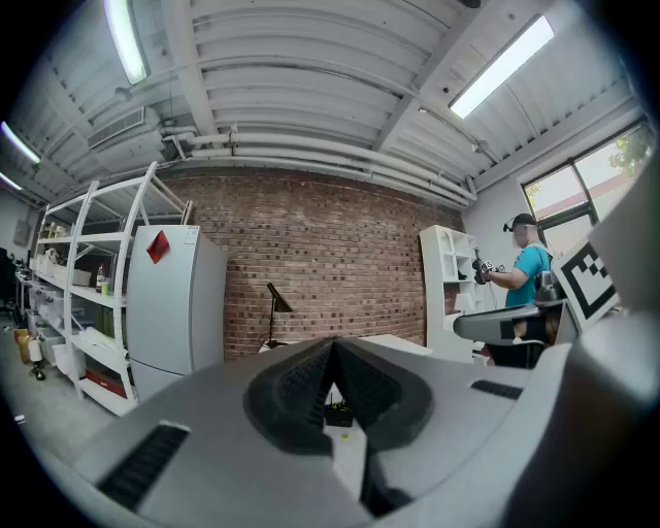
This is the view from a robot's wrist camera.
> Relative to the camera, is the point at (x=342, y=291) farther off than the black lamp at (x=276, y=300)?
Yep
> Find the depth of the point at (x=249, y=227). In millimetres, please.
I'd estimate 1311 millimetres.
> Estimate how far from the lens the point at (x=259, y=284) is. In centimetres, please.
Somewhere near 126.3 centimetres.
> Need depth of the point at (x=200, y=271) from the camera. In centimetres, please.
74.0 centimetres or so.
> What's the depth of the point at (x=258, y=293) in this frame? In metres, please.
The camera is 1.248 metres from the point at (x=258, y=293).
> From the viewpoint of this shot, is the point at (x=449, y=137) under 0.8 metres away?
Nope
